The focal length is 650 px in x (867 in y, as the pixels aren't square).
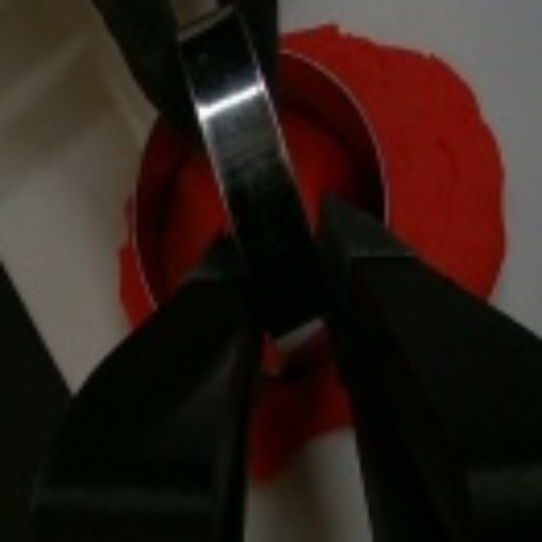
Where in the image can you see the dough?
(399, 142)

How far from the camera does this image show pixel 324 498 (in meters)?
0.150

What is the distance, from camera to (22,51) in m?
0.174

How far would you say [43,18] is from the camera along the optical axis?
0.175 meters

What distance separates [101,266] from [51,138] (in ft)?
0.100

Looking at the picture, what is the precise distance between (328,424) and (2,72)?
0.112m

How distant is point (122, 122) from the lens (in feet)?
0.552

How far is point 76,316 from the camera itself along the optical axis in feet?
0.529

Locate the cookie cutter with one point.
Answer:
[246,109]

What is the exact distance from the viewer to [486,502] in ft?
0.239

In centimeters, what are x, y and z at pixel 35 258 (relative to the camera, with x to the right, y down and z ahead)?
(-6.1, -0.2, 16.5)

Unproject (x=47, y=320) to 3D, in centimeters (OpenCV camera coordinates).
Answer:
(-5.6, 0.9, 16.2)

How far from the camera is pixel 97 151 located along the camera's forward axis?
0.168 m

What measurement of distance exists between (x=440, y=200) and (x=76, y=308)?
0.090m

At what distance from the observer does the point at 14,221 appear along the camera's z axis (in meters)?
0.167
